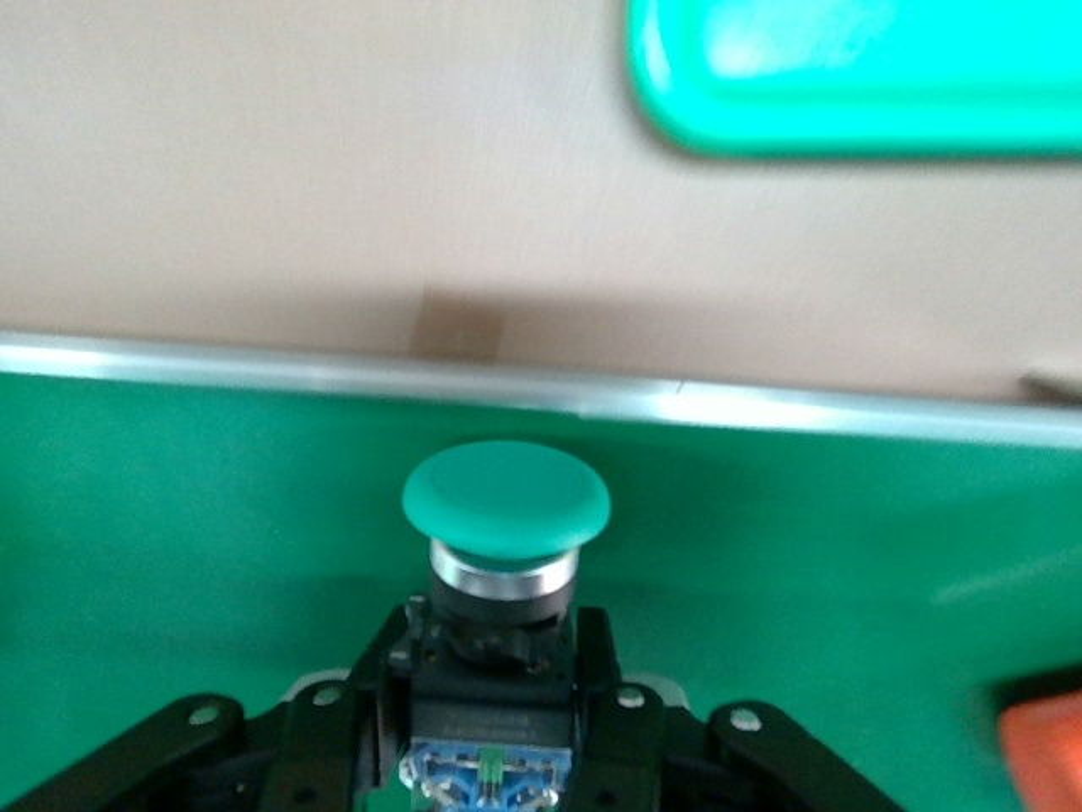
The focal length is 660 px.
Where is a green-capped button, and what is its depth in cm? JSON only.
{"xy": [504, 499], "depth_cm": 12.3}
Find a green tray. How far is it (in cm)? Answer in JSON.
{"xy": [851, 562], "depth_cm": 17.4}
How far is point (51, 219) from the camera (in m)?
0.215
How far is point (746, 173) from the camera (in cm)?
20.0
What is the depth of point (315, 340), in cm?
22.2
